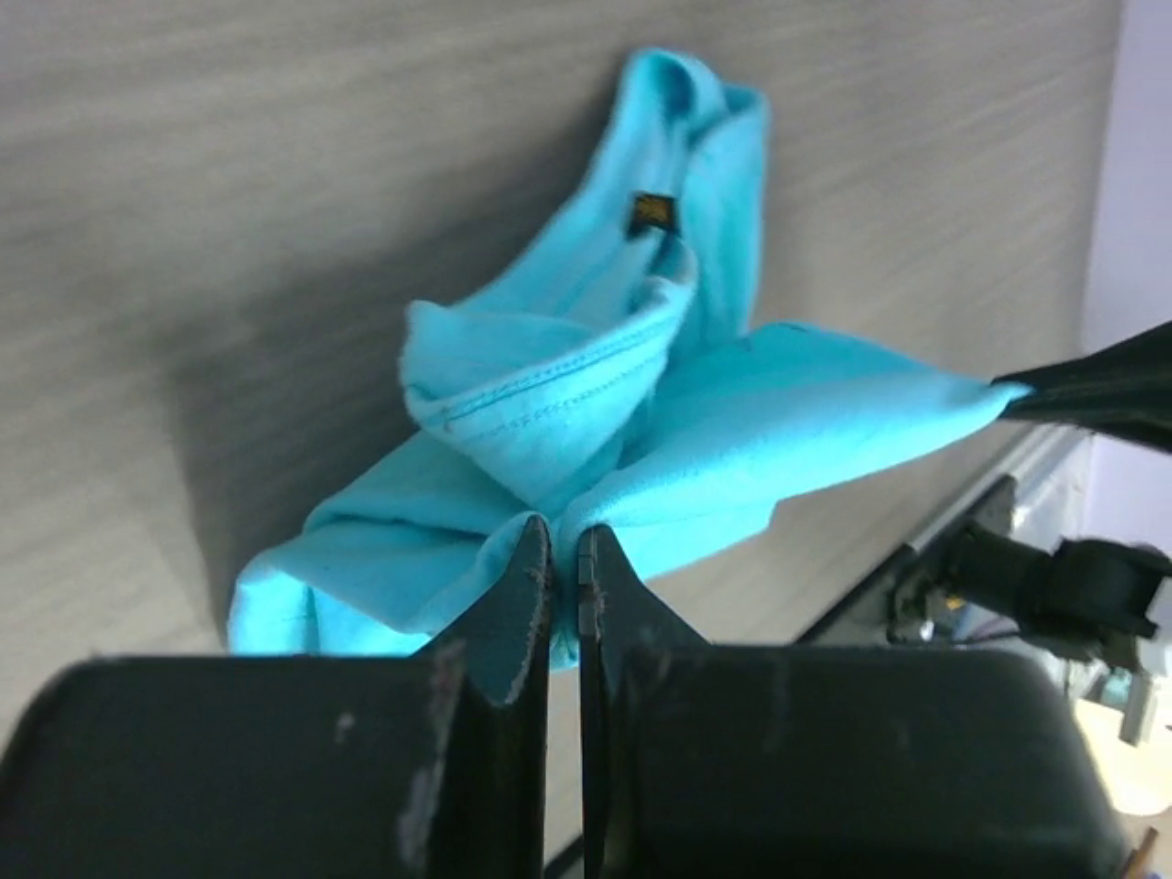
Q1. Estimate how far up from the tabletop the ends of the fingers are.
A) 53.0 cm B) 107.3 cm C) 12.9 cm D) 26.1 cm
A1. C

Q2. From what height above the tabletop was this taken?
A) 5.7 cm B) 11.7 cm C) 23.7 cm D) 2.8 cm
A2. C

